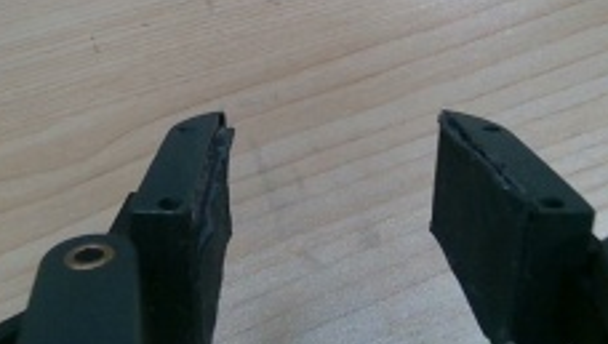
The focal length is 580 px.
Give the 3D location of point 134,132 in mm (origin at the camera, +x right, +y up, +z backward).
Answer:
(-53, 13, -177)

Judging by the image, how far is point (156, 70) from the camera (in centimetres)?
18.9

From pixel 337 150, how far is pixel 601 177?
70 mm

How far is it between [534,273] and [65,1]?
195mm

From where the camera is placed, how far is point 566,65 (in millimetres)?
177

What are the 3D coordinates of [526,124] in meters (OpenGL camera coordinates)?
(0.063, 0.014, -0.168)

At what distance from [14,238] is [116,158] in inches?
1.41

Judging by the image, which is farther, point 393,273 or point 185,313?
point 393,273

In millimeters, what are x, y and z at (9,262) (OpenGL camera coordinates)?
(-81, -25, -157)

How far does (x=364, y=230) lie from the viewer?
155mm

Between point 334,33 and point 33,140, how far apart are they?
0.10 meters

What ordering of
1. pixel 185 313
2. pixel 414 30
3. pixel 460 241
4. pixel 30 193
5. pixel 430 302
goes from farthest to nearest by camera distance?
pixel 414 30, pixel 30 193, pixel 430 302, pixel 460 241, pixel 185 313

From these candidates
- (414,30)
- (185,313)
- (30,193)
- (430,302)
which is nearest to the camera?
(185,313)

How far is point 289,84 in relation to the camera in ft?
0.60

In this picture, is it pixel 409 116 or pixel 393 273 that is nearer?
pixel 393 273

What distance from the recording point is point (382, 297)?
14.5 centimetres

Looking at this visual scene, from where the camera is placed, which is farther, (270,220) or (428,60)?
(428,60)

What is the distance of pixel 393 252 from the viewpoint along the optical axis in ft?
0.49

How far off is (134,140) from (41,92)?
4.2 centimetres

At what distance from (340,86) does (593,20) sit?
0.08 m

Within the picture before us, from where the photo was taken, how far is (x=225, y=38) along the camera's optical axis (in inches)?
7.62

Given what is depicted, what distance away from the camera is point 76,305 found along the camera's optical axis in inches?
2.42

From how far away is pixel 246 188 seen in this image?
0.537 feet
